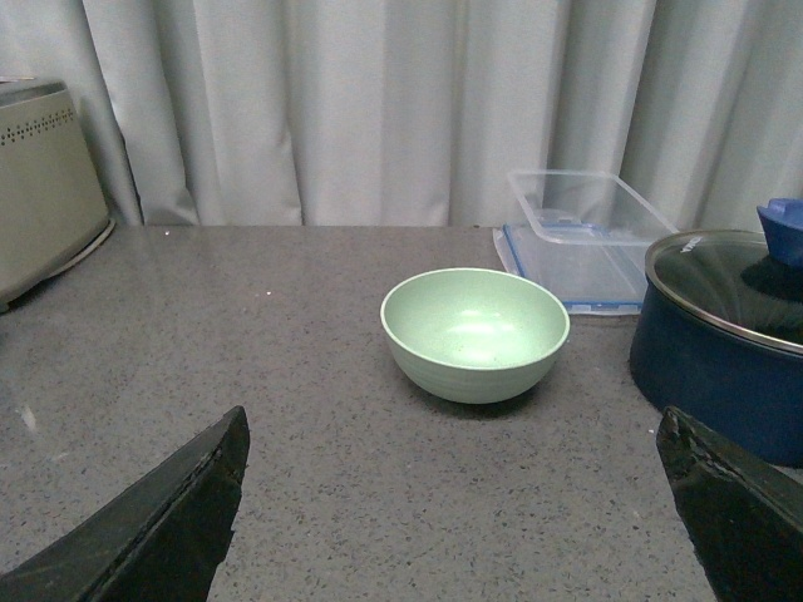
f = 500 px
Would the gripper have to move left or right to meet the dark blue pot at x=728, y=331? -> right
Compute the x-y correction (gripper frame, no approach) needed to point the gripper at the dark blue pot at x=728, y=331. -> right: 184 millimetres, then down: 89 millimetres
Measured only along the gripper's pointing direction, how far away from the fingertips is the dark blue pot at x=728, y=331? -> 171 millimetres
